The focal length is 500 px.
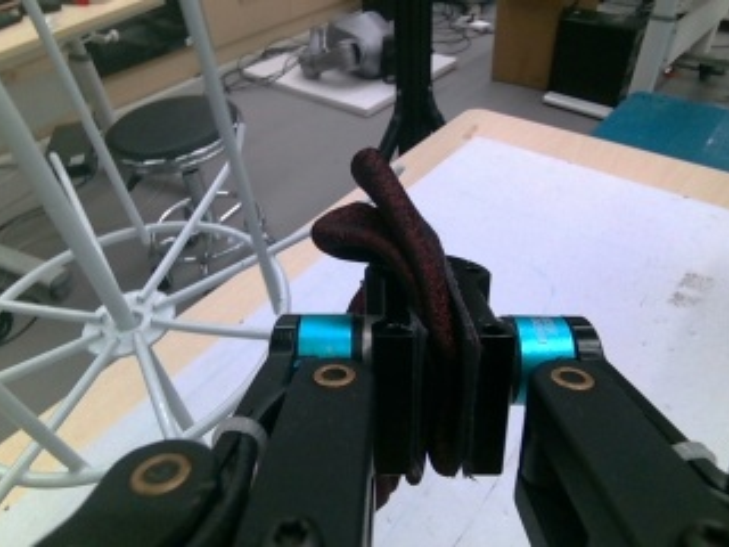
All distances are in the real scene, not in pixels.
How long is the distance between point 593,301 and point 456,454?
37.5 cm

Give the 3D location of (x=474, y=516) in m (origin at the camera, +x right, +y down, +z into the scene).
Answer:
(0.067, 0.148, 0.299)

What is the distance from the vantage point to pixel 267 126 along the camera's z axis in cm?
216.7

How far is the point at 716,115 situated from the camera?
1.517 metres

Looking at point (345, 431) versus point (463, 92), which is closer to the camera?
point (345, 431)

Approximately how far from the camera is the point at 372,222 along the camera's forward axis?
96 mm

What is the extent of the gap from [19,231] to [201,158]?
3.374ft

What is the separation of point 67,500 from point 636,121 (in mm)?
1723

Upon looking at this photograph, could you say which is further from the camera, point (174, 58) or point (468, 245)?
point (174, 58)

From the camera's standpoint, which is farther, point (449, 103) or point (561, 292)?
point (449, 103)

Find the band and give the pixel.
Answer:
(408,267)

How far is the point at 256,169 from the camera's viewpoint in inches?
75.09

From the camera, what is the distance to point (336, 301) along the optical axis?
441 mm

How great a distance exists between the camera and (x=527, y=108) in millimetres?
2130

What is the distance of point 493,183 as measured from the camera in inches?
22.00

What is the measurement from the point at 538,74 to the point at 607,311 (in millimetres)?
2090

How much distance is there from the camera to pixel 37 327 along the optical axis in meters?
1.462

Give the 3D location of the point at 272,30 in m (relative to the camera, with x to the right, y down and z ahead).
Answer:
(-0.537, -1.413, 2.877)
